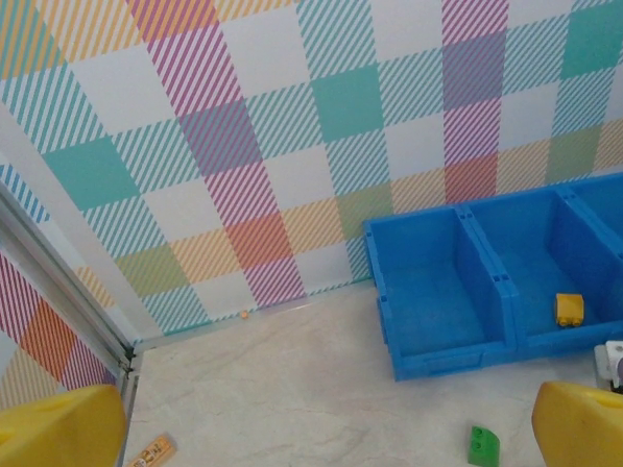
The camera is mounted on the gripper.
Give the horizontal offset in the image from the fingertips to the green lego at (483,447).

17.3 cm right

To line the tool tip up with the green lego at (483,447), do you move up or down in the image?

down

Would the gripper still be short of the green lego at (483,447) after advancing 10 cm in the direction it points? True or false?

true

